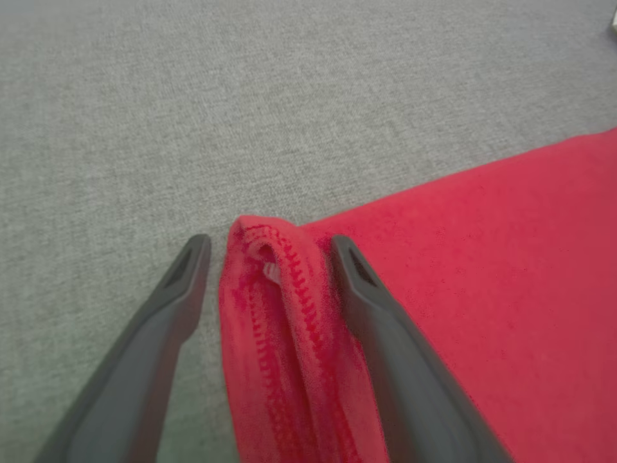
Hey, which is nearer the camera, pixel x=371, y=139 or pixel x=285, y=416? pixel x=285, y=416
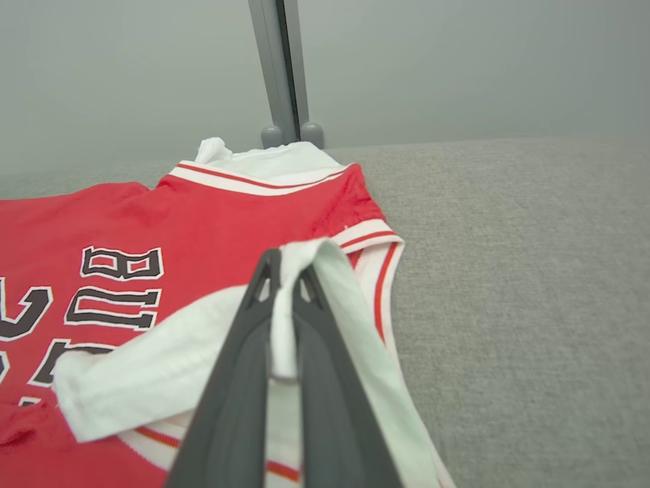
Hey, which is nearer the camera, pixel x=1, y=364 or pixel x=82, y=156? pixel x=1, y=364
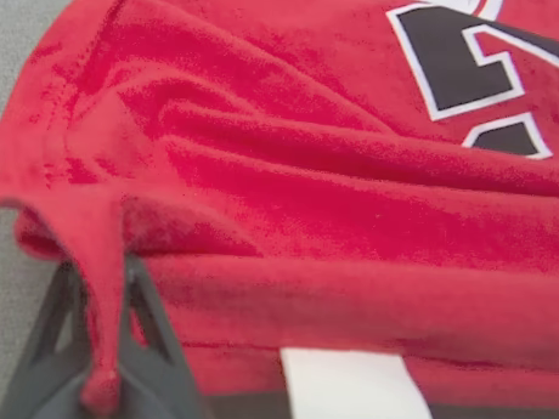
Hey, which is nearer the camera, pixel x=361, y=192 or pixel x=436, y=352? pixel x=436, y=352
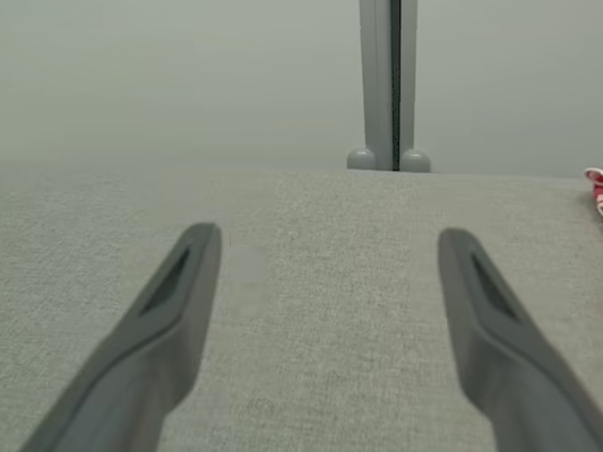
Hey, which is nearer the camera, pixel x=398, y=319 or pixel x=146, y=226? pixel x=398, y=319
